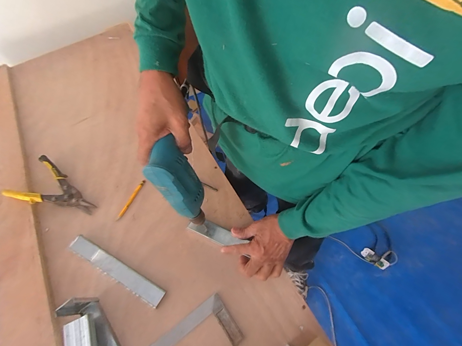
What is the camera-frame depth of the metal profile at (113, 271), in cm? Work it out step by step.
Edge pixels: (74, 240), (161, 300)
Real size across the line of sight ≈ 24.4 cm
Size in pixels = √((161 − 74)² + (300 − 240)²) = 106 px
Focal length ≈ 230 px
Distance = focal length × real size / size in pixels = 230 × 24.4 / 106 = 52.9 cm
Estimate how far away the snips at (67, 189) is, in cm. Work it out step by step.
Edge pixels: (38, 157), (92, 213)
Real size across the line of sight ≈ 20.3 cm
Size in pixels = √((92 − 38)² + (213 − 157)²) = 78 px
Distance = focal length × real size / size in pixels = 230 × 20.3 / 78 = 59.9 cm
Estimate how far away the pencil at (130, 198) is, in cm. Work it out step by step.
Edge pixels: (144, 180), (117, 219)
Real size across the line of sight ≈ 12.7 cm
Size in pixels = √((144 − 117)² + (219 − 180)²) = 47 px
Distance = focal length × real size / size in pixels = 230 × 12.7 / 47 = 62.1 cm
